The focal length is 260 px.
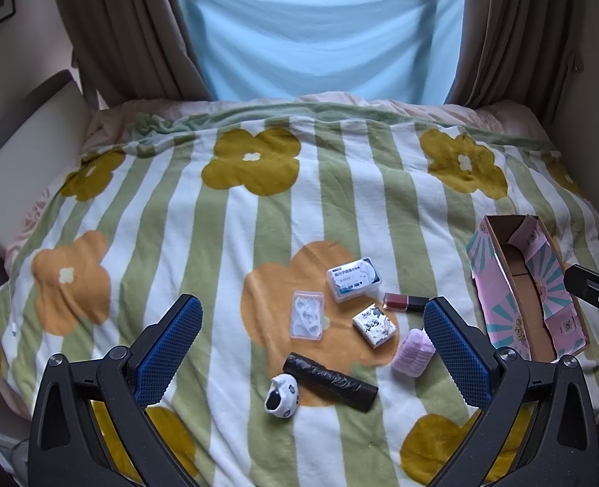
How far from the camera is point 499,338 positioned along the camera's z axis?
340 millimetres

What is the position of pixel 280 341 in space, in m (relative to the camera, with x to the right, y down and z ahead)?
(-0.033, 0.160, 0.409)

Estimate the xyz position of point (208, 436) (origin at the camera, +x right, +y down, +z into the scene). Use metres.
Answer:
(-0.140, 0.295, 0.302)

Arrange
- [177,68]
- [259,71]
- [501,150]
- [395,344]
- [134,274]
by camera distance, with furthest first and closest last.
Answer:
[259,71] → [177,68] → [501,150] → [134,274] → [395,344]

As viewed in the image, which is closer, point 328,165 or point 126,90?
point 328,165

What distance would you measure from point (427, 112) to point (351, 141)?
32.5cm

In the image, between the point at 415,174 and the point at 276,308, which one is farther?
the point at 415,174

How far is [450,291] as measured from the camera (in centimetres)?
43.9

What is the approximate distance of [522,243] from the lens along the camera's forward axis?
1.471 feet

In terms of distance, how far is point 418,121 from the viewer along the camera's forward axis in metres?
0.653

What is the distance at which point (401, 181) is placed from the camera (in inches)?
21.42

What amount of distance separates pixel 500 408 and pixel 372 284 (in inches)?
15.94

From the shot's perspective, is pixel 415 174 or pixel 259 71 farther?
pixel 259 71

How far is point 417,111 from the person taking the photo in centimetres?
71.8

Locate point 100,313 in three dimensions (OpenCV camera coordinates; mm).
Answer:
(-395, 147, 400)

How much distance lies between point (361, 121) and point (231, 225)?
0.454m

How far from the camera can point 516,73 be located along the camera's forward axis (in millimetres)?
617

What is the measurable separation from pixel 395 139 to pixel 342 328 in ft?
1.734

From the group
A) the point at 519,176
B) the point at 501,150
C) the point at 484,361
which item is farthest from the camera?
the point at 501,150

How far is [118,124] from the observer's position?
0.753 meters

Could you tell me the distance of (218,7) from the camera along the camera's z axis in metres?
0.664

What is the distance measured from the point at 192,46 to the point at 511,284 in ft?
3.743

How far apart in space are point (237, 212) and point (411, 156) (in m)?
0.465
